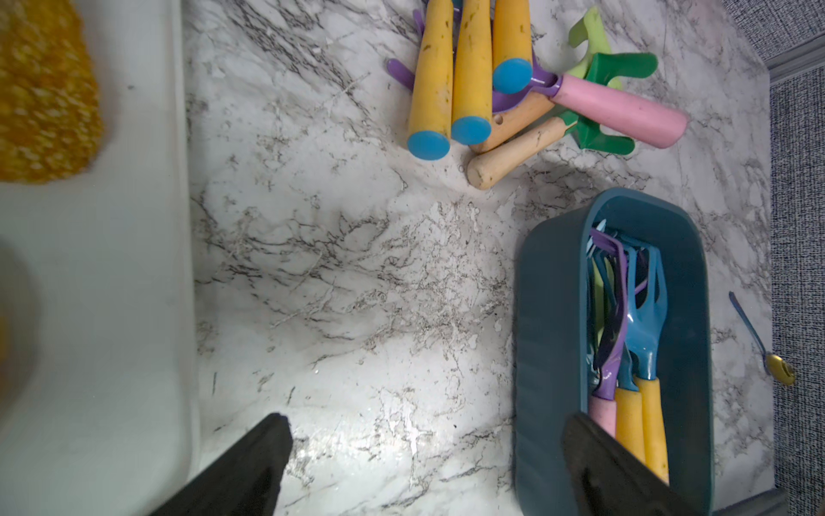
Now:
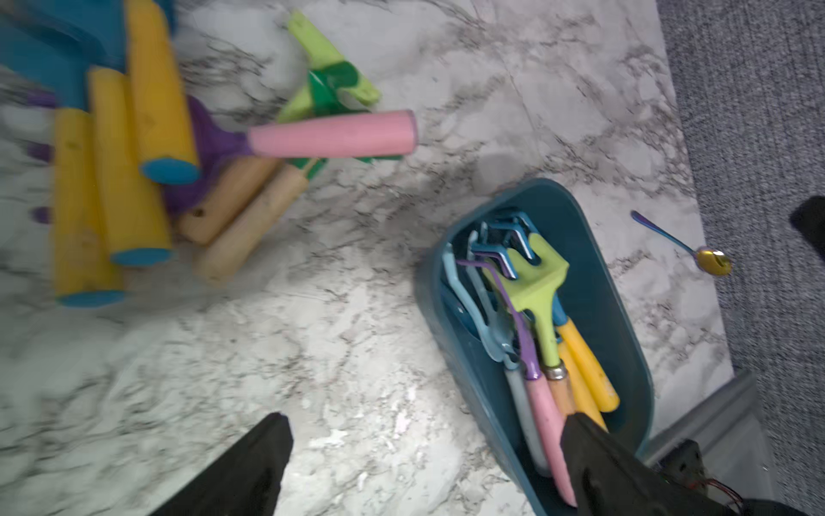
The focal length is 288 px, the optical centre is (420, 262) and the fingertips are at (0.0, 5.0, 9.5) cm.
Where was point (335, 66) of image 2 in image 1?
[629, 56]
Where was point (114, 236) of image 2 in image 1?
[471, 103]
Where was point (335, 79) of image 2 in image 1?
[624, 66]
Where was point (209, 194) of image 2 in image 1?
[510, 110]
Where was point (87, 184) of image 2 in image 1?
[453, 56]
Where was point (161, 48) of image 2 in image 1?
out of view
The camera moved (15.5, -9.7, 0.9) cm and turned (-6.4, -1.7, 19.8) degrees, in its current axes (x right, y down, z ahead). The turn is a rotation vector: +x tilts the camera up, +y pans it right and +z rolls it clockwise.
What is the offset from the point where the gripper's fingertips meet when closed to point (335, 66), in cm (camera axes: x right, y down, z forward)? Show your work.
Match in image 1: (629, 56)
Lens distortion: small
With the camera's turn undone = (629, 56) rotated by (6.4, 1.7, -19.8) degrees = (566, -73)
Shift in x = 566 − 335 = 231 px
Pixels from centre = 566 − 420 = 146 px
Depth = (focal length × move right − pixels from centre × move ahead) ÷ shift = (288 × 15.5 − 146 × 0.9) ÷ 231 = (4464 − 131.4) ÷ 231 = 4332.6 ÷ 231 = 18.8 cm
Right of the camera ≈ -5.5 cm
Down from the camera ≈ -12.0 cm
From the fingertips = (right, down, depth) − fingertips = (-5.5, -12.0, 18.8) − (0.0, 5.0, 9.5) = (-5.5, -17.0, 9.3) cm
Between the fingers? no
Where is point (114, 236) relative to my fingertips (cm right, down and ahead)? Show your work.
Match in image 1: (471, 103)
Lens distortion: small
With the camera's turn undone = (471, 103) rotated by (6.4, 1.7, -19.8) degrees = (417, 48)
Shift in x = 417 − 114 = 303 px
Pixels from centre = 417 − 420 = -3 px
Depth = (focal length × move right − pixels from centre × move ahead) ÷ shift = (288 × 15.5 − (-3) × 0.9) ÷ 303 = (4464 − (-2.7)) ÷ 303 = 4466.7 ÷ 303 = 14.7 cm
Right of the camera ≈ -15.7 cm
Down from the camera ≈ -1.2 cm
From the fingertips = (right, down, depth) − fingertips = (-15.7, -1.2, 14.7) − (0.0, 5.0, 9.5) = (-15.7, -6.2, 5.2) cm
Between the fingers? no
